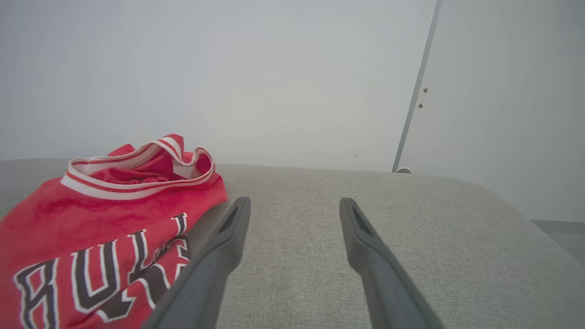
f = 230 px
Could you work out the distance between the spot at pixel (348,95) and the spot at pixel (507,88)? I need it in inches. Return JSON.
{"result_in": 15.5}

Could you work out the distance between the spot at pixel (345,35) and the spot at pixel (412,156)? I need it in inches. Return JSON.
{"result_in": 14.4}

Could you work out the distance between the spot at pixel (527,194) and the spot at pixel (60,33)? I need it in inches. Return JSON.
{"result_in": 51.7}

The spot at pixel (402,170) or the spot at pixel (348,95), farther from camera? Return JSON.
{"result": "spot at pixel (402,170)"}

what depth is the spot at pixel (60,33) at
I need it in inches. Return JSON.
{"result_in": 18.4}

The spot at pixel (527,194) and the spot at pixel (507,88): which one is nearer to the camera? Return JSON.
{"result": "spot at pixel (507,88)"}

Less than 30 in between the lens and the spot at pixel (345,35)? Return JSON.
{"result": true}

